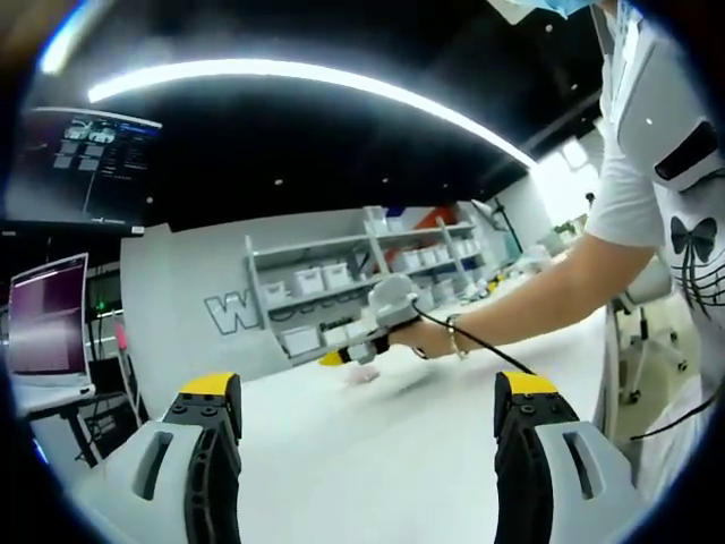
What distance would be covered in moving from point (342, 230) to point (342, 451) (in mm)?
3670

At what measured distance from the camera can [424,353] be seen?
33.9cm

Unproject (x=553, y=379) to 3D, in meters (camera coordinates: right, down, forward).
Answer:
(0.195, 0.113, 0.179)

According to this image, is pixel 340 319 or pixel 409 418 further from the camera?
pixel 340 319

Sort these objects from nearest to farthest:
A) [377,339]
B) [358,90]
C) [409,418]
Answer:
[409,418] → [377,339] → [358,90]

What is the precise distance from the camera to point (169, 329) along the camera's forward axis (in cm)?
184.7

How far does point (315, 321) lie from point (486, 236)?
402.8cm

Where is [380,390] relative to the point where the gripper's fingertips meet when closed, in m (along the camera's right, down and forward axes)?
(0.024, 0.163, 0.274)

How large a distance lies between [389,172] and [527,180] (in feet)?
11.329

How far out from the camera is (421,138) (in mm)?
3002

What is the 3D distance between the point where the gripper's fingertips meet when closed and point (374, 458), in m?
0.144

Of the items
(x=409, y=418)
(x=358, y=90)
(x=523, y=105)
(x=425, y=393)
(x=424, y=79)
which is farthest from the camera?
(x=523, y=105)

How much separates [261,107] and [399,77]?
1.461 meters

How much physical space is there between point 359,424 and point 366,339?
0.135 meters

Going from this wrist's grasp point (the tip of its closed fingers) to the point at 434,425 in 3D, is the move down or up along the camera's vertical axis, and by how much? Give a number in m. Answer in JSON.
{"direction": "down", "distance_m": 0.112}

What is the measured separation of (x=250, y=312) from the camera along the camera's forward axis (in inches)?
101.96

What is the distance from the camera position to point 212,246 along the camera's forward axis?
8.419 ft

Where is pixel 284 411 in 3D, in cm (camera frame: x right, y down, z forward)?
(-16.6, 27.8, 40.2)

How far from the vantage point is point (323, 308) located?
10.092ft

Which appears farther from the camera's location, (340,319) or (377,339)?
(340,319)

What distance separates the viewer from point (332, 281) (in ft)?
8.448

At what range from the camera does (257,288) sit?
6.960ft

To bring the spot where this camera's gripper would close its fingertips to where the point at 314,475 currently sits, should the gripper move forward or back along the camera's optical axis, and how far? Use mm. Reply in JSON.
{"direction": "forward", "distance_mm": 45}

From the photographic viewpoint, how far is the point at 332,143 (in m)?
2.568

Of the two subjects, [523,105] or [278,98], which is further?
[523,105]

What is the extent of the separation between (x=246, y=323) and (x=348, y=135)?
2520 mm

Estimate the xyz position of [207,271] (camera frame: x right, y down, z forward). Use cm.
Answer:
(-192.7, -1.1, 244.1)
